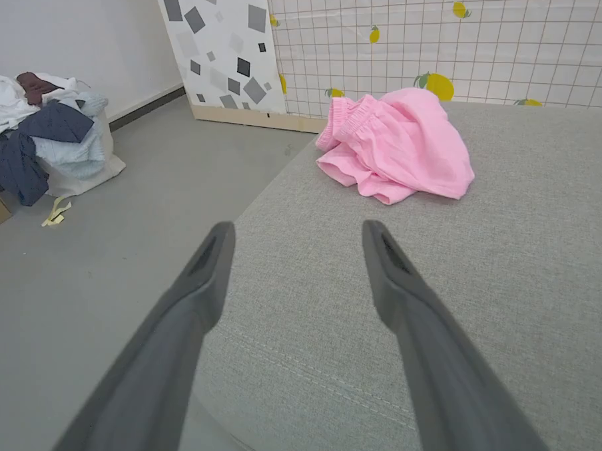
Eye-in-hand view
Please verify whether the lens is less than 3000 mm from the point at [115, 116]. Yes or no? yes
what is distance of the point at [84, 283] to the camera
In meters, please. approx. 0.856 m
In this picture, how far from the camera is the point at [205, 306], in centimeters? approx. 8.0 cm
